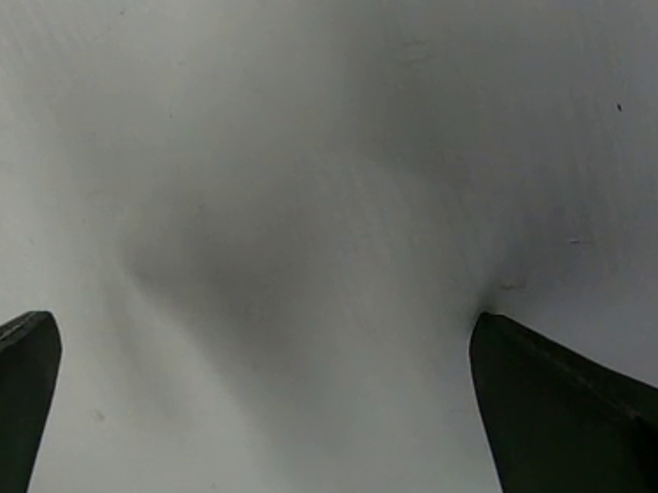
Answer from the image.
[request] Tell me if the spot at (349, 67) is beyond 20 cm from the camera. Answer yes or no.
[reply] No.
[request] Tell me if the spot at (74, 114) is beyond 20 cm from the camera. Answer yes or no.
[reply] No.
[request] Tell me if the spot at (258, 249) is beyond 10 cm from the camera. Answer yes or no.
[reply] Yes.
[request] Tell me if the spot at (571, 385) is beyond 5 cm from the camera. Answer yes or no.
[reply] Yes.
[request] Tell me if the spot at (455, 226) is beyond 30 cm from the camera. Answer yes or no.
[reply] No.
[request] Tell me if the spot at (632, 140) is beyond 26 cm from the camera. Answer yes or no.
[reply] No.
